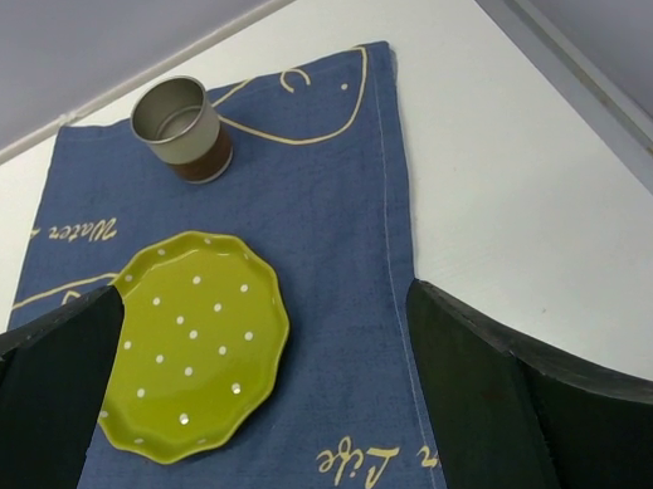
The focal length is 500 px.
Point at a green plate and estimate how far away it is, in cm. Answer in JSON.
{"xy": [196, 348], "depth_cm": 42.2}
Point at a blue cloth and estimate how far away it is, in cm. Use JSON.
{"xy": [354, 306], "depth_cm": 39.1}
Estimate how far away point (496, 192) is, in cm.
39.7
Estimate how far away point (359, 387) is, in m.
0.36
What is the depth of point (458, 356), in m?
0.10
